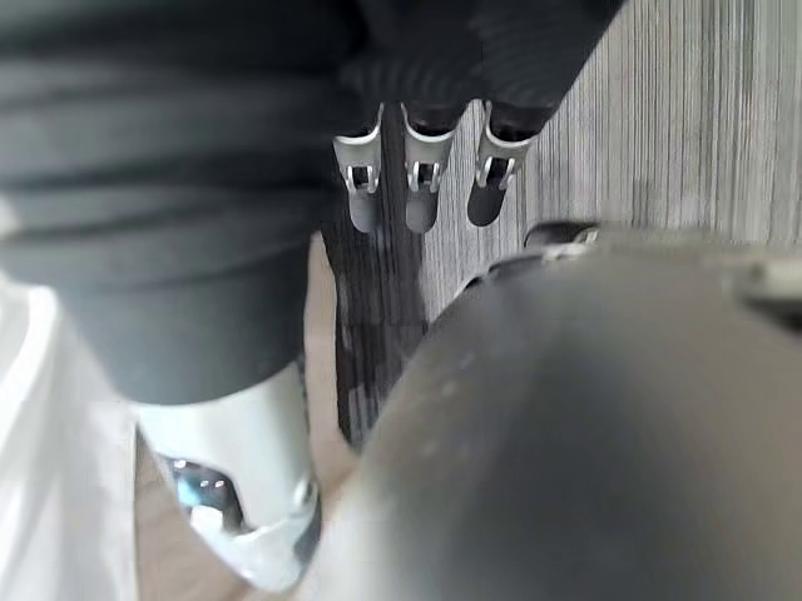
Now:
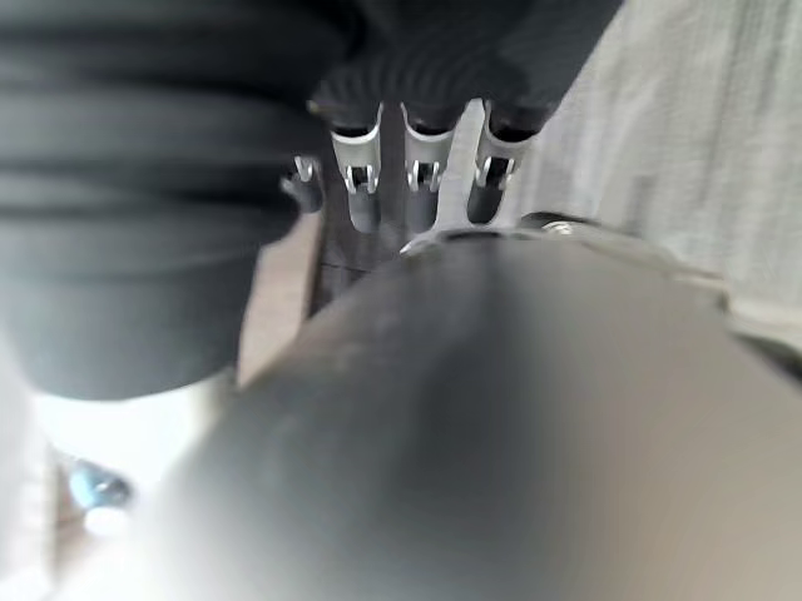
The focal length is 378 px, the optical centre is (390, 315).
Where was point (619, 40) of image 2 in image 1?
hidden
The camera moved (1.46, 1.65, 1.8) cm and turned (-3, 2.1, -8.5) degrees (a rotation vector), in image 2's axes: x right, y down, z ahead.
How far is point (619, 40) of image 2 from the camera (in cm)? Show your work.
Match in image 1: hidden, so can't triangulate
Estimated depth ≈ 59.4 cm
